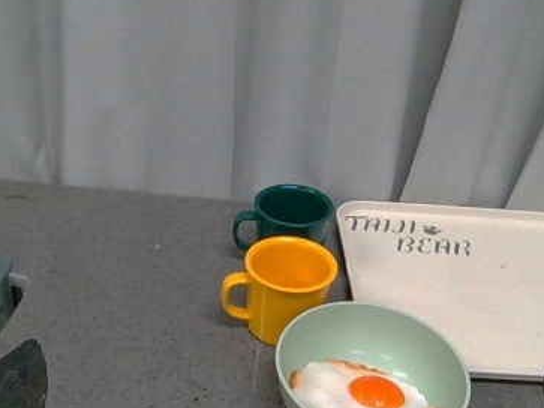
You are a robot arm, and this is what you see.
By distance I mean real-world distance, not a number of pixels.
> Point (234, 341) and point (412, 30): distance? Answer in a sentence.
The 3D distance between point (234, 341) and point (412, 30) comes to 13.6 inches.
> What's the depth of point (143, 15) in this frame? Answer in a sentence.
From the lens, point (143, 15) is about 23.9 inches away.
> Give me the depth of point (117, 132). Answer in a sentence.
The distance between the camera and point (117, 132) comes out to 26.5 inches.
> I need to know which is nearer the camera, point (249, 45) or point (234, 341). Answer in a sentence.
Comparing point (249, 45) and point (234, 341), the smaller distance from the camera belongs to point (234, 341).
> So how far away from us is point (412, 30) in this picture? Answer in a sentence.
The z-distance from the camera to point (412, 30) is 23.8 inches.
